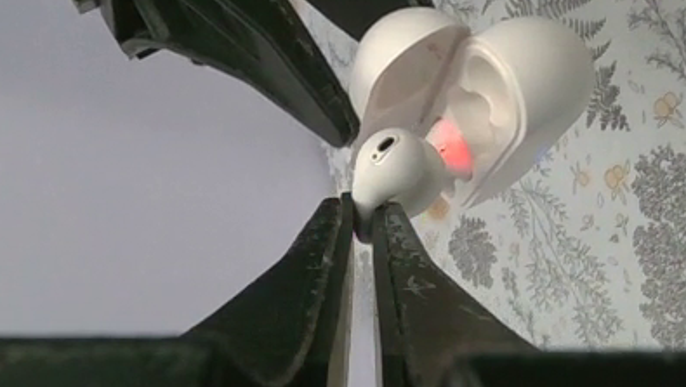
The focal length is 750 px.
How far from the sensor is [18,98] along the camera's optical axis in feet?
2.288

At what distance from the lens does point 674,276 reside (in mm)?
417

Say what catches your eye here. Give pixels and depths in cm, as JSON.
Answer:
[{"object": "white earbud", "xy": [393, 165], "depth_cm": 13.6}]

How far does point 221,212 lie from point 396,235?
63.7 centimetres

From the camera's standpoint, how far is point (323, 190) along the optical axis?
79.4cm

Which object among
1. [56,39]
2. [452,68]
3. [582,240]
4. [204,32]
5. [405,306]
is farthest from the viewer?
[56,39]

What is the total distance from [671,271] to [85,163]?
1.701 feet

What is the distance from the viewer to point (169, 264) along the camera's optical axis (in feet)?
2.337

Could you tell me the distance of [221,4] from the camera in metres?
0.163

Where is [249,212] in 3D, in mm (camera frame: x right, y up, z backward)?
(-93, -17, -755)

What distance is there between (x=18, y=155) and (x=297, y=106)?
23.00 inches

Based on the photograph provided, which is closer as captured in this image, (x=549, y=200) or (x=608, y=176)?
(x=608, y=176)

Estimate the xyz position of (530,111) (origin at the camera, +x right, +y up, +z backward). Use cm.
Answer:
(3.5, 1.6, -13.9)

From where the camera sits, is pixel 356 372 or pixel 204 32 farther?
pixel 204 32

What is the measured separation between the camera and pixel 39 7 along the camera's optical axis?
2.379 feet

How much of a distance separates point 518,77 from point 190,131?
64.5 cm

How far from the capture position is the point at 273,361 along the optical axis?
0.241ft

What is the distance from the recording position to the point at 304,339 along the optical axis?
8.1cm
